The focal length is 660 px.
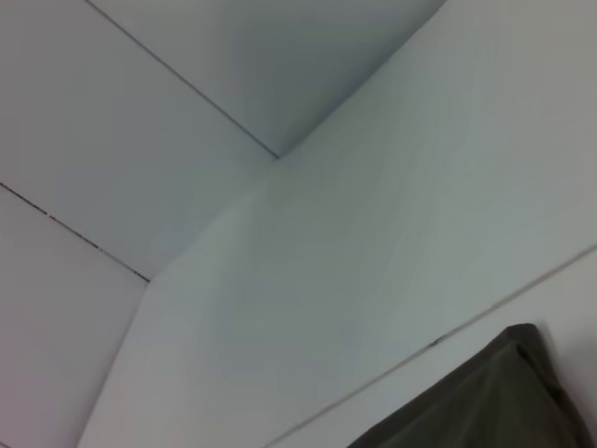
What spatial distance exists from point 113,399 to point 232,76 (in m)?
0.52

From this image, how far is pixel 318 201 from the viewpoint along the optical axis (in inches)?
32.52

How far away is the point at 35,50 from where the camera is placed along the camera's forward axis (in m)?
1.00

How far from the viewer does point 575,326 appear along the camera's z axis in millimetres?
368

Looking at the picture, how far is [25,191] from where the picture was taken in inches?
45.48

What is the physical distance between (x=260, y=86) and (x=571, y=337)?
2.426ft

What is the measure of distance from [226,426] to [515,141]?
37.5 centimetres

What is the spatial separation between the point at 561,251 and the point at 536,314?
0.05m

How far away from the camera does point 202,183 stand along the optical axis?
3.733 ft

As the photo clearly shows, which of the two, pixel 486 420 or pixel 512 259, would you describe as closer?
pixel 486 420

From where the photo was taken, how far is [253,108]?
104.3 cm

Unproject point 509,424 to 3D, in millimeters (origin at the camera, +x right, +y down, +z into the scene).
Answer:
(109, 104, 343)

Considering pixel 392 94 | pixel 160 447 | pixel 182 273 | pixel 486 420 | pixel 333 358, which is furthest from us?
pixel 182 273

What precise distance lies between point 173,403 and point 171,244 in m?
0.48

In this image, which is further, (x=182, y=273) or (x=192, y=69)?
(x=182, y=273)

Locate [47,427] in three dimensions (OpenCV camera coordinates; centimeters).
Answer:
(-38.4, 31.2, 102.4)

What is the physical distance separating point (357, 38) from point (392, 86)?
135 mm

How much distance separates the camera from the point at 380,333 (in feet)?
1.71

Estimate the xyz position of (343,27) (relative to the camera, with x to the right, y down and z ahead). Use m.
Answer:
(0.066, -0.284, 0.958)

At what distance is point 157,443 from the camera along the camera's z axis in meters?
0.76

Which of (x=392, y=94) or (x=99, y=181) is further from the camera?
(x=99, y=181)

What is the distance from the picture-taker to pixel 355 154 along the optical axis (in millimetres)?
825

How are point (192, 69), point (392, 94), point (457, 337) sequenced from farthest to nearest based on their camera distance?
point (192, 69) > point (392, 94) > point (457, 337)
